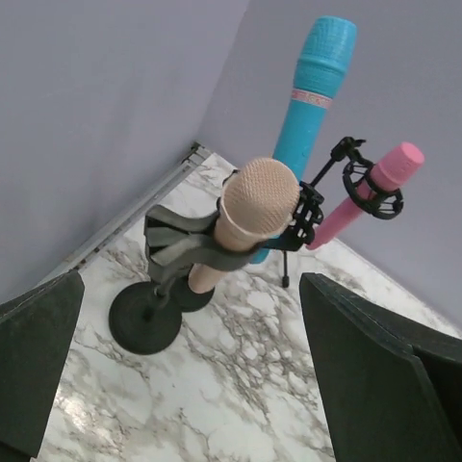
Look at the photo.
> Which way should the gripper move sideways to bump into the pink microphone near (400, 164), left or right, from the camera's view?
Right
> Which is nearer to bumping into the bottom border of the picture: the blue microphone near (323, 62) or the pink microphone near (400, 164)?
The pink microphone
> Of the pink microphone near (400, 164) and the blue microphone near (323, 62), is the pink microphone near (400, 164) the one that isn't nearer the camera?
Yes
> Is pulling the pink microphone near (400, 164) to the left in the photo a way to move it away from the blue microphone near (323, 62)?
No
